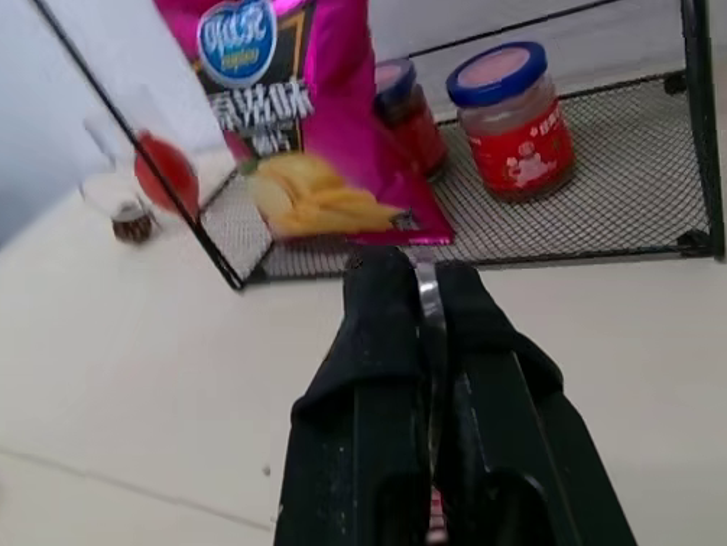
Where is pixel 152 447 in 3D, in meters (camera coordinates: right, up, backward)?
(-0.120, -0.099, -0.327)

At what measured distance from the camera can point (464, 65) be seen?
0.35 meters

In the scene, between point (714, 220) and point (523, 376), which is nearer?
point (523, 376)

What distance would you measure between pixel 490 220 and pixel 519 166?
40mm

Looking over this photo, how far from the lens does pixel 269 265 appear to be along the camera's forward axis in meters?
0.42

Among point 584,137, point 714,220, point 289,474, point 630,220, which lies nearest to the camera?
point 289,474

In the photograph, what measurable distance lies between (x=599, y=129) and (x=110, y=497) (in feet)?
1.24

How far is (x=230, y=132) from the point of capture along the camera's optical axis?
33.6 cm

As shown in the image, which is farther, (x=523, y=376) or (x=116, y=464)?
(x=116, y=464)

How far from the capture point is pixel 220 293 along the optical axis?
0.43 m

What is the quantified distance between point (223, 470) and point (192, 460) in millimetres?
24

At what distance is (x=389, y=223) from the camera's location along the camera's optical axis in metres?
0.34

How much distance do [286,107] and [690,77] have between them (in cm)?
19.3

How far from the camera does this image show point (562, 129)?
1.121 ft

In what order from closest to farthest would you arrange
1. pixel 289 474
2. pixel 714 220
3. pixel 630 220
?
pixel 289 474 < pixel 714 220 < pixel 630 220

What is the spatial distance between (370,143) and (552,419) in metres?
0.27

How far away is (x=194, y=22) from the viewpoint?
319 millimetres

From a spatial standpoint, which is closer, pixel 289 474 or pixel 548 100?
pixel 289 474

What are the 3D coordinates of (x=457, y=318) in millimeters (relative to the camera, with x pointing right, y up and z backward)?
(12, -6, -76)

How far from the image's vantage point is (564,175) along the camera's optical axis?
0.35 meters

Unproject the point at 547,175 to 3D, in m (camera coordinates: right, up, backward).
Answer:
(0.111, 0.059, -0.345)

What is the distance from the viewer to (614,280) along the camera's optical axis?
0.29 m

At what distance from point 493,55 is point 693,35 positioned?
0.14 m
